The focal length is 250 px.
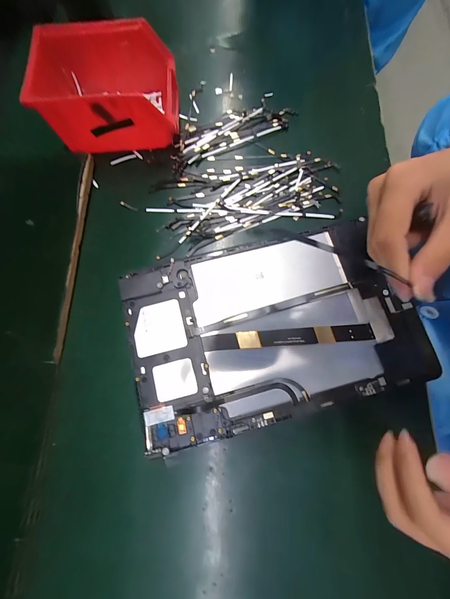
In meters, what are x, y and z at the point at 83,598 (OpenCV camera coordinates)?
(-0.142, 0.301, 0.256)

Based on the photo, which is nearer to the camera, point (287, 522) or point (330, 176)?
point (287, 522)

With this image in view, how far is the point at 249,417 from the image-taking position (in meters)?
0.195

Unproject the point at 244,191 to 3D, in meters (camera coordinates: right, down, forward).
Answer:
(0.023, -0.124, 0.292)

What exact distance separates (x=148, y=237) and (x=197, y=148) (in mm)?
127

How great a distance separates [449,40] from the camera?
67.1 centimetres

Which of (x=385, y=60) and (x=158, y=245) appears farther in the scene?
(x=385, y=60)

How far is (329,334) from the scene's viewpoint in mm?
210

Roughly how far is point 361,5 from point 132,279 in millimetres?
748

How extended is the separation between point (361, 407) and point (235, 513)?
14.0 centimetres

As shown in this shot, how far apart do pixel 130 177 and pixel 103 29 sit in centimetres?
14.3

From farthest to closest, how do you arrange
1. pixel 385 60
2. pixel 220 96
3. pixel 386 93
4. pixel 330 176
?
1. pixel 386 93
2. pixel 385 60
3. pixel 220 96
4. pixel 330 176

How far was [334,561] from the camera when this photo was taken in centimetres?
21.7

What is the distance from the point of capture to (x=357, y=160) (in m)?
0.836

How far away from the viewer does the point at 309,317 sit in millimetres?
215

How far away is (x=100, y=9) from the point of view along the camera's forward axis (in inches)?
12.60

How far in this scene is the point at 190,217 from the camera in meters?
0.285

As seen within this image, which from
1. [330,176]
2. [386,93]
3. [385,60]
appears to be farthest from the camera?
[386,93]

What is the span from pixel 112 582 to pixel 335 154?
1052 mm

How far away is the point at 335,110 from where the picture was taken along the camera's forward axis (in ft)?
2.224

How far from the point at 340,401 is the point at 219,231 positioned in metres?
0.200

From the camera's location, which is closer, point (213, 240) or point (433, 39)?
point (213, 240)

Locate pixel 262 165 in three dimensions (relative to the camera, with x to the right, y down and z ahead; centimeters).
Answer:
(4.5, -15.9, 30.2)
